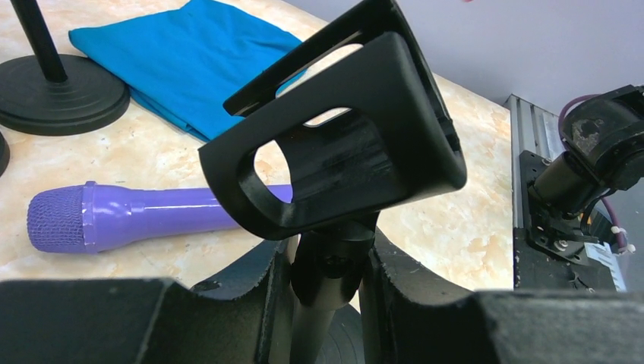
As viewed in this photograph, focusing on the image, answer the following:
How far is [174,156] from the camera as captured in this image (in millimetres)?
311

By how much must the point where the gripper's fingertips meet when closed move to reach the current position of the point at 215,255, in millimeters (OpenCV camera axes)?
(-88, 39, 107)

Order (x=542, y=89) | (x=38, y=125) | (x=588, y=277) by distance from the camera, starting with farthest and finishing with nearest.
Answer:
(x=542, y=89) > (x=588, y=277) > (x=38, y=125)

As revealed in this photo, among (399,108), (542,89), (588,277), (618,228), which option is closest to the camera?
(399,108)

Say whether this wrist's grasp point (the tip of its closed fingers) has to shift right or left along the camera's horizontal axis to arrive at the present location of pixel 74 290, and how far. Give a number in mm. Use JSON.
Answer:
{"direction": "left", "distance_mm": 26}

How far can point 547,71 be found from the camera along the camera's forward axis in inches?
24.32

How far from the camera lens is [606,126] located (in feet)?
1.087

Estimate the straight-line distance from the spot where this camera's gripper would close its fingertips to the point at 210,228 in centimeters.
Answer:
13.8

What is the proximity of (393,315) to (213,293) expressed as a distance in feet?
0.114

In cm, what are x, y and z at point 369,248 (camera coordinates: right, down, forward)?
(1.3, 2.0, 9.8)

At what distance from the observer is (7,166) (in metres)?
0.257

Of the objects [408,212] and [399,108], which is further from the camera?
[408,212]

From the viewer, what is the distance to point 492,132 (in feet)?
1.748

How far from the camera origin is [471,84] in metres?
0.676

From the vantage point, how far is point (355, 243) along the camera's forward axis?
9.3 centimetres

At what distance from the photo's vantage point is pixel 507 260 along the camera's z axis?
344 mm

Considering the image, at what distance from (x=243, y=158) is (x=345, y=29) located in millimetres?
36

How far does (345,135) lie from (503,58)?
0.687 metres

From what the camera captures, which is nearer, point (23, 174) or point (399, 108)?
point (399, 108)

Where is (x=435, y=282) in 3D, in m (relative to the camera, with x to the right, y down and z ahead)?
(0.026, 0.024, 0.078)

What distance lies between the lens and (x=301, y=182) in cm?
8.4

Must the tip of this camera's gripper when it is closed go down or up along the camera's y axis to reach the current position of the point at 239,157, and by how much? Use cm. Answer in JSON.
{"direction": "up", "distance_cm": 2.5}

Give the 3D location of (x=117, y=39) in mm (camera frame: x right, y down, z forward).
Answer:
(-233, -158, 360)

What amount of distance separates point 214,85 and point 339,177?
0.343m

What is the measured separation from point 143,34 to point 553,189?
531mm

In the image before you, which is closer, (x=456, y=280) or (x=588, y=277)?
(x=456, y=280)

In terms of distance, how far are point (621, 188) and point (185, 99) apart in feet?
1.560
